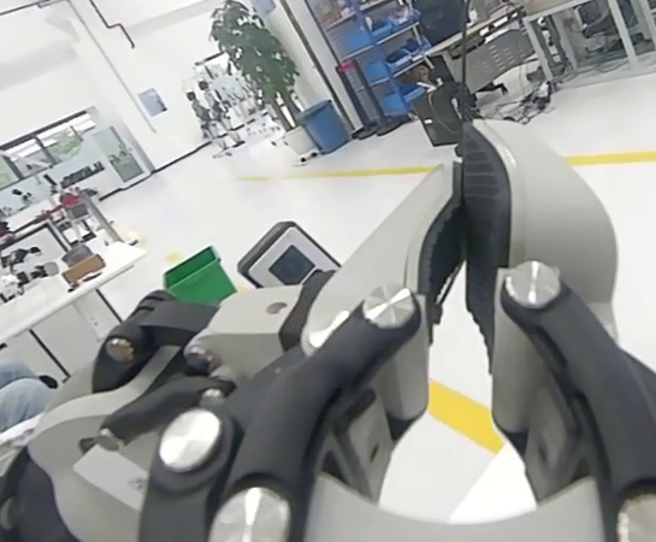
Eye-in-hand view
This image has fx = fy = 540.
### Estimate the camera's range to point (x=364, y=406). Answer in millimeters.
85

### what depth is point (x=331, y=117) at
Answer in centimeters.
553.5

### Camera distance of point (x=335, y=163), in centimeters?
527.5

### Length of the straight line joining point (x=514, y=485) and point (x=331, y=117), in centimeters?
535.7

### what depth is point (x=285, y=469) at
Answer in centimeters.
7.3

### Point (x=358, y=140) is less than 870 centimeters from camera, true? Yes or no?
yes

